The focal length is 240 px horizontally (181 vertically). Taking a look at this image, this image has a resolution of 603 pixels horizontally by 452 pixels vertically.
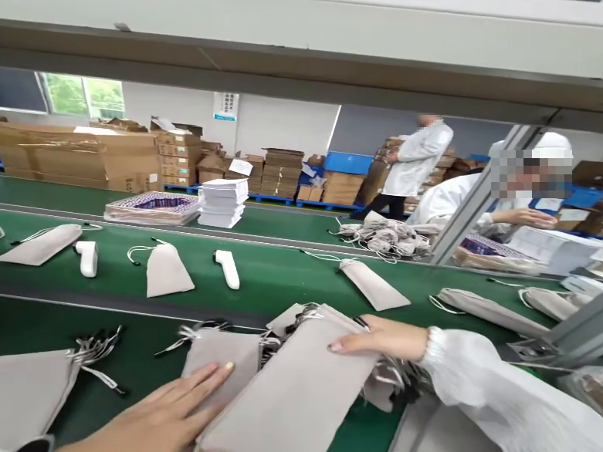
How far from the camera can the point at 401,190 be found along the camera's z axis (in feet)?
8.384

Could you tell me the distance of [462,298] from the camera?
0.529 metres

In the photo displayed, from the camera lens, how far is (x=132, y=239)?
57.9 centimetres

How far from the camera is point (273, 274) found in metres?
0.523

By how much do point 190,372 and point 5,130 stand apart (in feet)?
4.721

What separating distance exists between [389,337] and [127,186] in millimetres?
1323

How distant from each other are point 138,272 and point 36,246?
0.782 feet

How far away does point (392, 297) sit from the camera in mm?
504

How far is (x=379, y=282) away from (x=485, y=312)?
19.9 cm

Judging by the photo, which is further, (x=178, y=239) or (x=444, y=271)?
(x=444, y=271)

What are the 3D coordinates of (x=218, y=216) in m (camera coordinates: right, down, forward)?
(-0.255, -0.039, 0.709)

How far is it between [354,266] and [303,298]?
16.8cm

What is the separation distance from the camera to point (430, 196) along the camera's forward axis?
3.678 feet

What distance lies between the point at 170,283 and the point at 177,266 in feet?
0.194

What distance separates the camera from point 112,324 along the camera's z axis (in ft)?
1.009

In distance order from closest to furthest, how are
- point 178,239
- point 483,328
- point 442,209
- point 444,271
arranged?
point 483,328, point 178,239, point 444,271, point 442,209

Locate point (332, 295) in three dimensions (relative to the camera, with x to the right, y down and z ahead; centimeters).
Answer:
(6.0, 19.0, 50.0)

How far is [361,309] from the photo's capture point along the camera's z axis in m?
0.481

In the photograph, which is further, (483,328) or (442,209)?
(442,209)

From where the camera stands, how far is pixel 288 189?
11.243 ft

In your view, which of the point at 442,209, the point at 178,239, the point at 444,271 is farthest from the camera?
the point at 442,209

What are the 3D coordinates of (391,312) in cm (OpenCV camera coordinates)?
(17.6, 23.0, 50.1)
